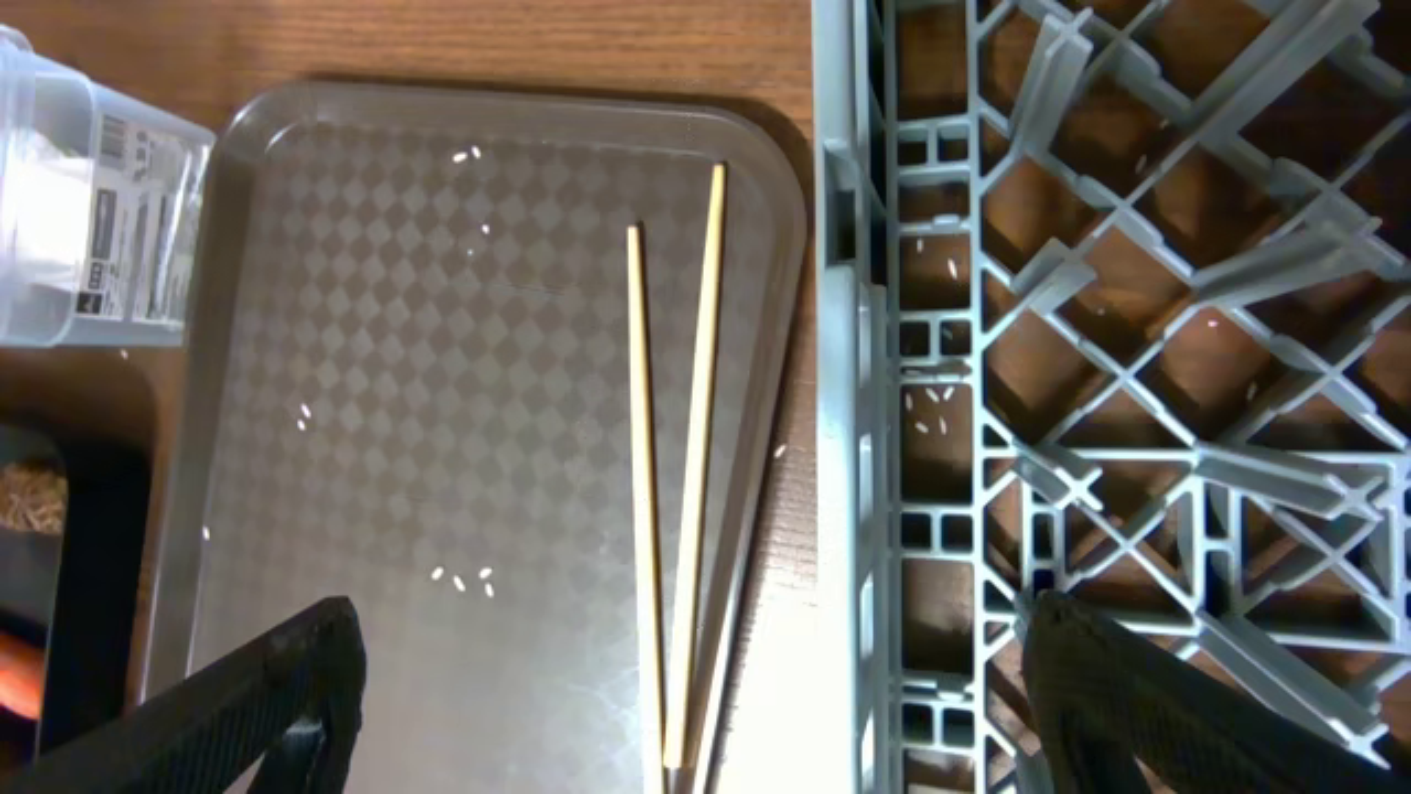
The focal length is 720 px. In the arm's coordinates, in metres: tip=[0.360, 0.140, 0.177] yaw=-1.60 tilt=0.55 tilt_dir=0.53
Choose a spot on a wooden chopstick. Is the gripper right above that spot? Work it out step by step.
Wooden chopstick: at (708, 320)
Spot straight below the gripper: (806, 544)
Error right in the picture ~ -0.054 m
Error up in the picture ~ 0.068 m
Picture right, in the arm's axes = (cos(yaw), sin(yaw)) = (cos(-1.60), sin(-1.60)) = (-0.029, -1.000)
Picture up, in the arm's axes = (-sin(yaw), cos(yaw)) = (1.000, -0.029)
Move = error right * picture right + error up * picture up = -0.054 * (-0.029, -1.000) + 0.068 * (1.000, -0.029) = (0.070, 0.052) m
Goal = tip + move = (0.360, 0.140) + (0.070, 0.052) = (0.430, 0.192) m
Distance to move = sqrt(0.070**2 + 0.052**2) = 0.087 m
Lined up (within 0.02 m)? 0.087 >= 0.02, so no
